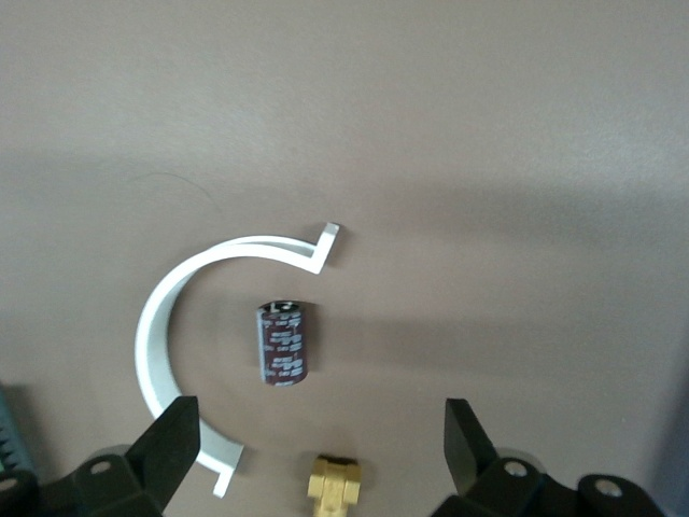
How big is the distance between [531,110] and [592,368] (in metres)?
0.166

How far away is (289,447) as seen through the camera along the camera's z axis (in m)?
0.295

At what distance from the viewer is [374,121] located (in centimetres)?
24.3

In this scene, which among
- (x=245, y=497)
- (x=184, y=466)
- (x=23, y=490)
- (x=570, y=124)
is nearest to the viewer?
(x=23, y=490)

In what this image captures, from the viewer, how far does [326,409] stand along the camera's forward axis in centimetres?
28.7

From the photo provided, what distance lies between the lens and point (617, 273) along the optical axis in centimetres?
25.1

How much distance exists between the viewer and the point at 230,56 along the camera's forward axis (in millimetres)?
241

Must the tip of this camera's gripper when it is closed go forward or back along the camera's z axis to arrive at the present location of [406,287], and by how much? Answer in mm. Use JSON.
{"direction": "forward", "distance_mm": 99}

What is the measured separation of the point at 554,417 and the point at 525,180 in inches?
6.21

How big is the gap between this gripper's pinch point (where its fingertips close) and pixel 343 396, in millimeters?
123

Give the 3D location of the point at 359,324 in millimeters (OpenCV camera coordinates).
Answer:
(7, 40, 271)

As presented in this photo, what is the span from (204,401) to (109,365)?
0.234ft

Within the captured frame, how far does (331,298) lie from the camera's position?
26.9 cm

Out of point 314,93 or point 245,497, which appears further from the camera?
point 245,497

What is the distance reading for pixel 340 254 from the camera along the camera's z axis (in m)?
0.262

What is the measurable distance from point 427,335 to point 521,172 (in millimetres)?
114

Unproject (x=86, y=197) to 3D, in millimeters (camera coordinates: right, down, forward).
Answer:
(-168, -42, 266)

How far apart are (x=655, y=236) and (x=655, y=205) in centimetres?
1.9

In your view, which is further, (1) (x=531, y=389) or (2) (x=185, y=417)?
(1) (x=531, y=389)

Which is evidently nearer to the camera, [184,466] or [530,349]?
[184,466]

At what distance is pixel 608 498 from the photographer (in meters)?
0.092

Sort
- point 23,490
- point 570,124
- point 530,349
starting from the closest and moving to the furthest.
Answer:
1. point 23,490
2. point 570,124
3. point 530,349

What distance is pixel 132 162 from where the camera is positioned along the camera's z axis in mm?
259

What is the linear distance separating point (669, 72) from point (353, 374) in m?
0.252

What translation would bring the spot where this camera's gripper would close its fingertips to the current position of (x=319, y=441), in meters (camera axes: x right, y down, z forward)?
(-0.010, 0.063, 0.128)

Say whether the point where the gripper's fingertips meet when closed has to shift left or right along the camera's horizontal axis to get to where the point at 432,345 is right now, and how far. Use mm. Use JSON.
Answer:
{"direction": "right", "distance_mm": 65}

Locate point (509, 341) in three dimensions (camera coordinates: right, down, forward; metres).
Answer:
(0.103, 0.050, 0.266)
